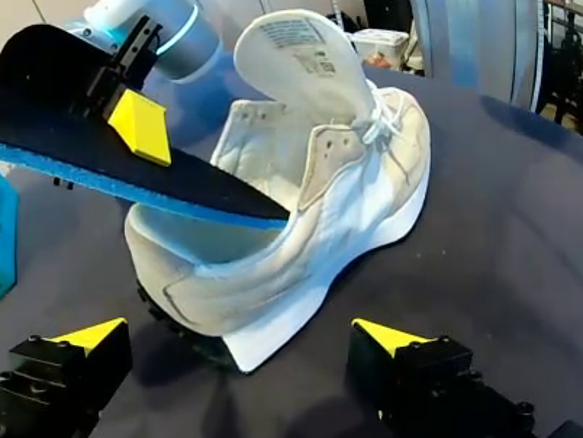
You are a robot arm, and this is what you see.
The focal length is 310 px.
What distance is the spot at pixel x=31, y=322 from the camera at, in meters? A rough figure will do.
The spot at pixel x=31, y=322 sits about 0.25 m away.

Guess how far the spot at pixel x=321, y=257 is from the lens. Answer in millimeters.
It's 176 mm away.

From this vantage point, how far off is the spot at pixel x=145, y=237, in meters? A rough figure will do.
About 0.13 m.

